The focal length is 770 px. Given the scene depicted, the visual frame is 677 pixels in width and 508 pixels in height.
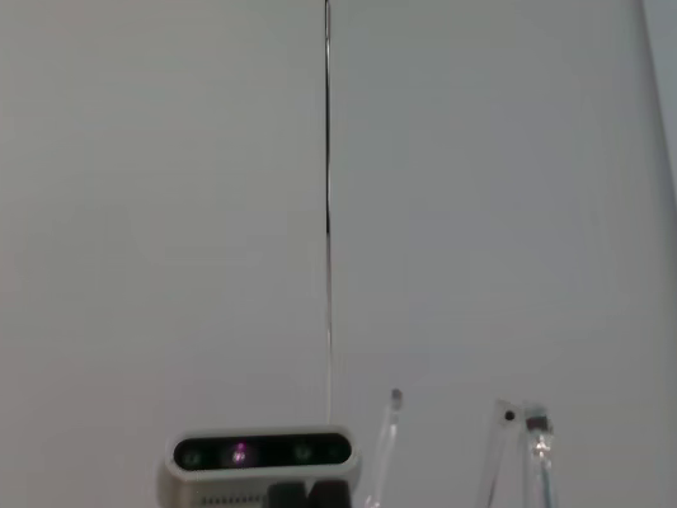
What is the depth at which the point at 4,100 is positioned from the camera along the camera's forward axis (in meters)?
0.82

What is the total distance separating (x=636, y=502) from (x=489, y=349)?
0.621 feet

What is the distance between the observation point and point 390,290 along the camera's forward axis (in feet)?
2.50

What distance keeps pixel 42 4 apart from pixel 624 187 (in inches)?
25.41

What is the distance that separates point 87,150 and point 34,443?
29.7cm

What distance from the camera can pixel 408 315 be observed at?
756mm

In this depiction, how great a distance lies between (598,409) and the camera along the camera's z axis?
732 mm

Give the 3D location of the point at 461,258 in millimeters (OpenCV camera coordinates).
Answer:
(124, 5, 772)

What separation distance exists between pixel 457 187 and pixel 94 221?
0.37 meters

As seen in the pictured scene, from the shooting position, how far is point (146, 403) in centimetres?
73.0

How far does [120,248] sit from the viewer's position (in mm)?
773

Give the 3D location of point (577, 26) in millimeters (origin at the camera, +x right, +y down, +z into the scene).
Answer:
(258, -247, 846)

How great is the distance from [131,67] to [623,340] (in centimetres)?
57.5

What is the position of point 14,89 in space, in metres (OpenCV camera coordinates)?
(-0.340, -0.173, 0.819)

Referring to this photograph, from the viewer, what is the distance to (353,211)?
2.573 feet

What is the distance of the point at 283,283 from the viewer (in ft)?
2.50

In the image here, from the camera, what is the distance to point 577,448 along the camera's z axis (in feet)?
2.37

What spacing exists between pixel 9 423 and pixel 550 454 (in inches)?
20.02
